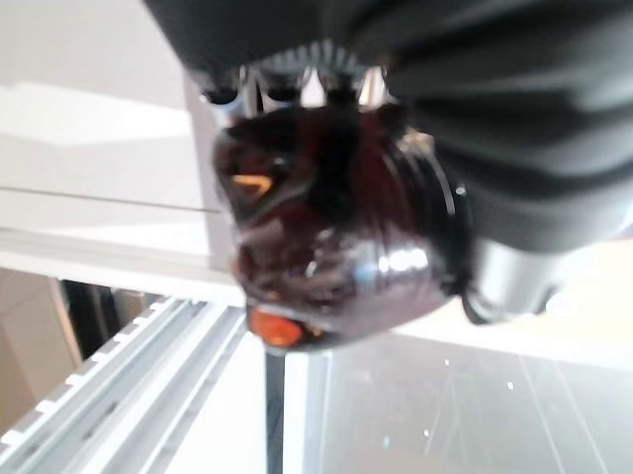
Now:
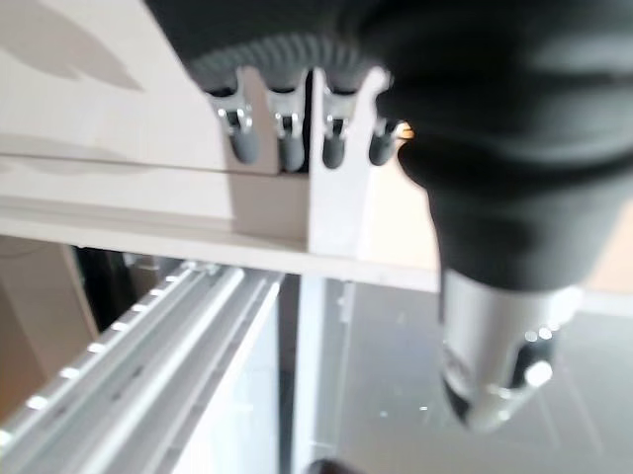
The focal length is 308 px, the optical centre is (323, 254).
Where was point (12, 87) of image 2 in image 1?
[1, 127]
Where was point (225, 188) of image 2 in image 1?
[202, 226]
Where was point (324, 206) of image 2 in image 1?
hidden
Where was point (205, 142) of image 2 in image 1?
[184, 183]
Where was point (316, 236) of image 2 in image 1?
hidden
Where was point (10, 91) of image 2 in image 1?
out of view
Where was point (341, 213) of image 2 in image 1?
hidden
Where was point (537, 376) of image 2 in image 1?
on the gripper
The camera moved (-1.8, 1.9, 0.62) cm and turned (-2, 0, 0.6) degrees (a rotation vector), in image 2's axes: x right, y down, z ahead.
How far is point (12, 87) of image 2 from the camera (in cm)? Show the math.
In image 1: (1, 127)
Lens distortion: small
Corrected for the turn = (1, 127) rotated by (2, 0, -0.6) degrees = (-5, 118)
Disparity in y = 118 − 87 = 31 px
Pixels from centre = 118 − 254 = -136 px
Depth = (focal length × move down − pixels from centre × move ahead) ÷ disparity = (308 × 1.9 − (-136) × 0.62) ÷ 31 = (585.2 − (-84.32)) ÷ 31 = 669.52 ÷ 31 = 21.6 cm
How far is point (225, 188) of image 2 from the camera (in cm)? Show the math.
In image 1: (202, 226)
Lens distortion: small
Corrected for the turn = (202, 226) rotated by (2, 0, -0.6) degrees = (201, 216)
Disparity in y = 216 − 188 = 28 px
Pixels from centre = 216 − 254 = -38 px
Depth = (focal length × move down − pixels from centre × move ahead) ÷ disparity = (308 × 1.9 − (-38) × 0.62) ÷ 28 = (585.2 − (-23.56)) ÷ 28 = 608.76 ÷ 28 = 21.7 cm
